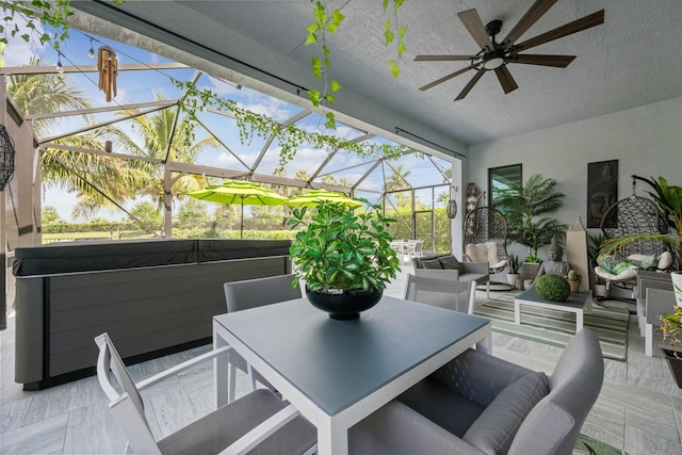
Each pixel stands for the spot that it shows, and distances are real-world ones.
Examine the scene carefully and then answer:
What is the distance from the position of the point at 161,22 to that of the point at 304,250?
2523 millimetres

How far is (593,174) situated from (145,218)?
9.06 m

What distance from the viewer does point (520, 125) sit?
16.8 feet

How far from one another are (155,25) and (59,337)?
2523mm

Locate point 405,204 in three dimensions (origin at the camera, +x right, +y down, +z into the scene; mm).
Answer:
(2163, -787, 9305)

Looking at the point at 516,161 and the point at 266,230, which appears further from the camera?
the point at 266,230

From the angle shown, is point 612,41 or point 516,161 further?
point 516,161

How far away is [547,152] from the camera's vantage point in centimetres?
530

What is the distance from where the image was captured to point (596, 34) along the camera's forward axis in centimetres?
272

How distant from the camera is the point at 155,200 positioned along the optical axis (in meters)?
6.53

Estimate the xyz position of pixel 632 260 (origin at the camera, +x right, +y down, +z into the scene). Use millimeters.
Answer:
(4168, 472, 3967)

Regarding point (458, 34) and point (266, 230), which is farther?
point (266, 230)

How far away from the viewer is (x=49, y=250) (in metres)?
1.93

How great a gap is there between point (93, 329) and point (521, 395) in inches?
108

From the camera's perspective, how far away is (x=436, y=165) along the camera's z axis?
7.76 meters

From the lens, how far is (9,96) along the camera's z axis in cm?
327

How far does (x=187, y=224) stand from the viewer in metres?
6.76

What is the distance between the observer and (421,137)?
4977mm

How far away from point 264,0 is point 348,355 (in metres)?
2.80

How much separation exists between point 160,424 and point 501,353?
2.68 meters

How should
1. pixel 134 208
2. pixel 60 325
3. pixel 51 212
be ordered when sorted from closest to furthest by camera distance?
1. pixel 60 325
2. pixel 51 212
3. pixel 134 208

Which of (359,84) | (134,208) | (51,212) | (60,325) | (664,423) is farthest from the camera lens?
(134,208)

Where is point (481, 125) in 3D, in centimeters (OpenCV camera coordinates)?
(258, -189, 511)
